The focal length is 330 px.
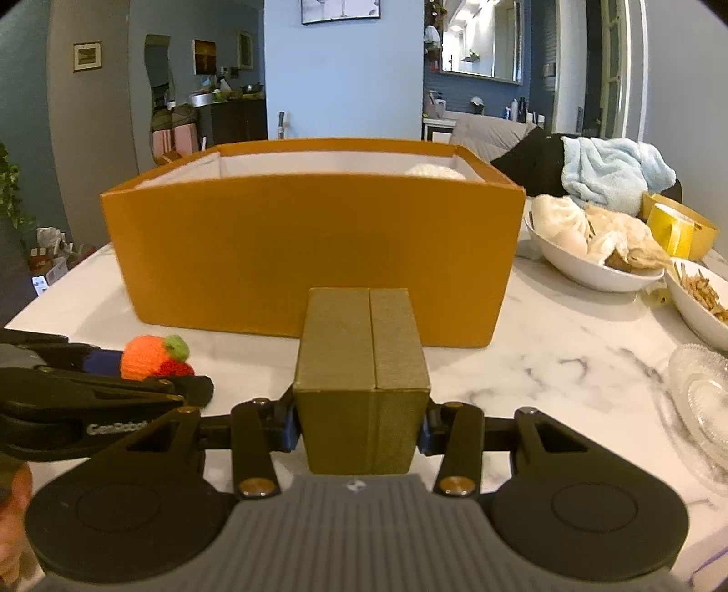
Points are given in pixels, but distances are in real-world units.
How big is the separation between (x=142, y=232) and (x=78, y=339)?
0.448 ft

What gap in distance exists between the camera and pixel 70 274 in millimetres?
343

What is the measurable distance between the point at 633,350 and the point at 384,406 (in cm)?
26.8

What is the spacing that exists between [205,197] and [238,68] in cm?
411.0

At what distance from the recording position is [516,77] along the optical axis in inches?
73.53

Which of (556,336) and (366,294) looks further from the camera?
(556,336)

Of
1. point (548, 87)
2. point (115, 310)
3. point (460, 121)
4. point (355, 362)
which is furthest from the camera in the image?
point (548, 87)

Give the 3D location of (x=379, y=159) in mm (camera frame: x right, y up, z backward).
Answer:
(24, 168, -363)

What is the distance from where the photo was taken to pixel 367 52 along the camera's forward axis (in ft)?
4.895

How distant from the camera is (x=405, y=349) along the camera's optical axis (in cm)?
10.6

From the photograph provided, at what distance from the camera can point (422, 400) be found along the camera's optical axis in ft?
0.311

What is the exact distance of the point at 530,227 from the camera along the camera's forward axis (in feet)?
1.087

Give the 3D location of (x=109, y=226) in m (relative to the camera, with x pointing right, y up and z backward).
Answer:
(-0.190, 0.062, -0.205)

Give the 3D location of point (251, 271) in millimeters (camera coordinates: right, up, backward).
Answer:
(-70, 24, -215)

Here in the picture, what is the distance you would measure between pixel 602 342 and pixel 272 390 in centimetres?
26.6

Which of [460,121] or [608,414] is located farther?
[460,121]

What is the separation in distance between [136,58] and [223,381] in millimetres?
2929

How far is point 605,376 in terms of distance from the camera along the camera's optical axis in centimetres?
20.5

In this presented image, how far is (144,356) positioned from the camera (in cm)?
16.9

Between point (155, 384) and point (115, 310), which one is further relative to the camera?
point (115, 310)

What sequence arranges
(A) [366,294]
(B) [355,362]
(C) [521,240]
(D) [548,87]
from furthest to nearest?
(D) [548,87] > (C) [521,240] > (A) [366,294] > (B) [355,362]

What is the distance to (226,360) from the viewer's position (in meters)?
0.225

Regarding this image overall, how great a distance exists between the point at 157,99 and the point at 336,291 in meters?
3.131
